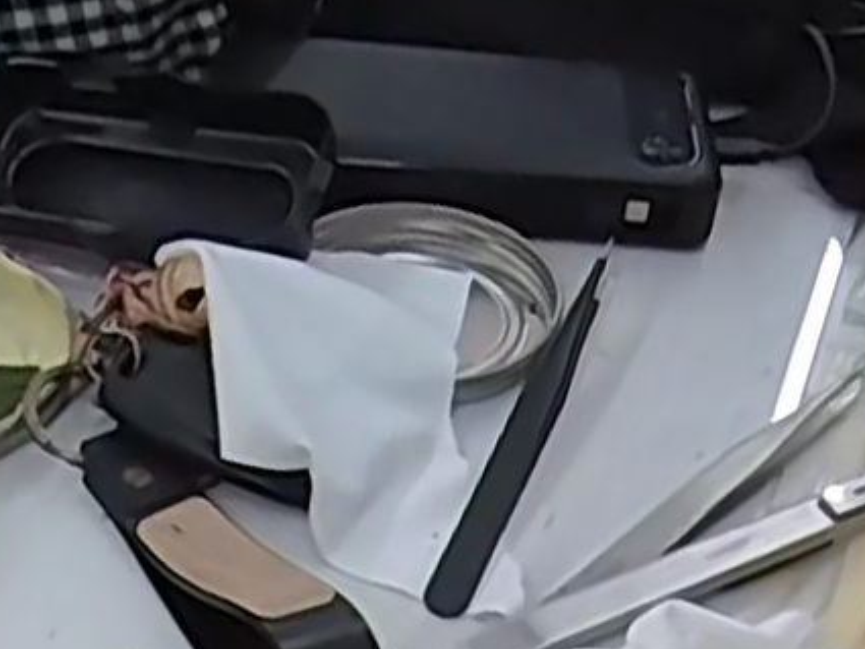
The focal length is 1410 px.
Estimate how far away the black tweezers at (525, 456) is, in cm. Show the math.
Edges: (607, 255), (438, 616)
Real size parallel to the image plane ≈ 10.0 cm
Apparent size = sqrt((607 - 438)^2 + (616 - 255)^2) = 399 px
Distance from the camera = focal length * real size / apparent size = 1410 * 10.0 / 399 = 35.3 cm
